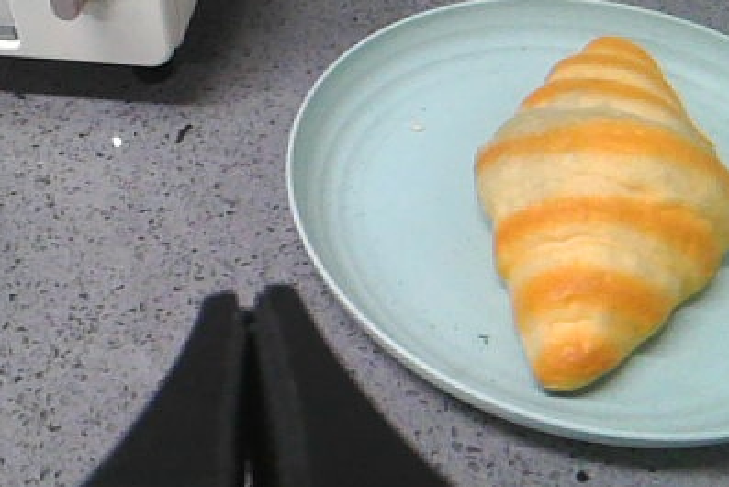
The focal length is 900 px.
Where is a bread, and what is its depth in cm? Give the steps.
Pixel: (614, 204)
Opposite edges: (520, 109), (666, 322)
Size in the image = sqrt((666 - 520)**2 + (322 - 109)**2) = 258 px
True size ~ 8.2 cm
Distance = focal length * true size / size in the image = 900 * 8.2 / 258 = 28.6 cm
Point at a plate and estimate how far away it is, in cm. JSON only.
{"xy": [393, 122], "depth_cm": 36.0}
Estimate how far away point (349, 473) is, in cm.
7.3
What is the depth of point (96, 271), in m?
0.32
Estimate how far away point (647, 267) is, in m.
0.26
